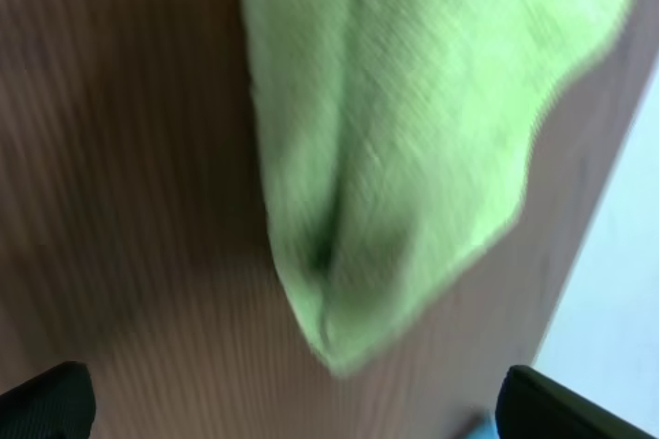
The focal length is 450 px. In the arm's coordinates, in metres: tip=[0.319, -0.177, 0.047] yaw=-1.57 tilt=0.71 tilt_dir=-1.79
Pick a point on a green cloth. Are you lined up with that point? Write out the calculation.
Green cloth: pixel (455, 64)
Where the gripper would land if lowered straight down: (159, 254)
Gap right in the picture ≈ 0.103 m
Gap up in the picture ≈ 0.044 m
Picture right, in the arm's axes = (cos(yaw), sin(yaw)) = (cos(-1.57), sin(-1.57)) = (0.001, -1.000)
Picture up, in the arm's axes = (-sin(yaw), cos(yaw)) = (1.000, 0.001)
Move = gap right × picture right + gap up × picture up = 0.103 × (0.001, -1.000) + 0.044 × (1.000, 0.001) = (0.044, -0.103) m
Target = tip + move = (0.319, -0.177) + (0.044, -0.103) = (0.363, -0.280) m
Length of the move = √(0.044² + (-0.103)²) = 0.112 m
Lined up (within 0.02 m)? 0.112 ≥ 0.02, so no
